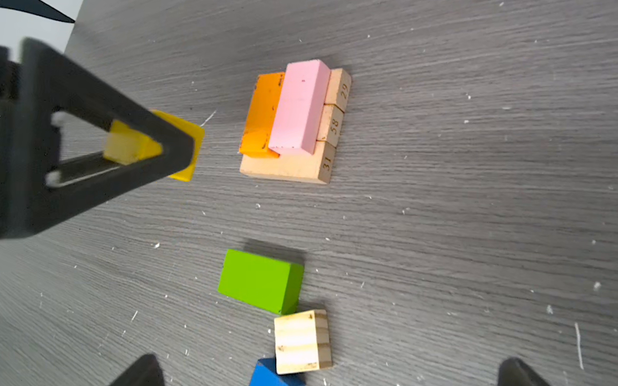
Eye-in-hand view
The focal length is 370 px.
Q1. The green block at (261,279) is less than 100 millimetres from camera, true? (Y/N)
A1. N.

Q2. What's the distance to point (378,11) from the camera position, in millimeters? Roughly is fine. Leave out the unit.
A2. 265

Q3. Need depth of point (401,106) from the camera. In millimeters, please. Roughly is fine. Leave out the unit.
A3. 235

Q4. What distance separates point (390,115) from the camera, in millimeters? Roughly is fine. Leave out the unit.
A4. 239

